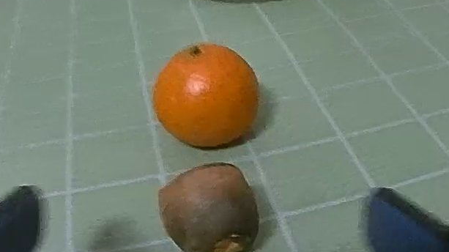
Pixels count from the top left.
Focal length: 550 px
gripper aperture needed for the small orange fruit at pixel column 206, row 89 in centimeters? A rough figure will do.
Close to 4 centimetres.
What's the depth of the dark brown fruit at pixel column 206, row 205 in this frame in centimeters? A rough figure will do.
16 centimetres, roughly.
Distance of the small orange fruit at pixel column 206, row 89 from the lens in centimeters? A rough figure will do.
It's 20 centimetres away.
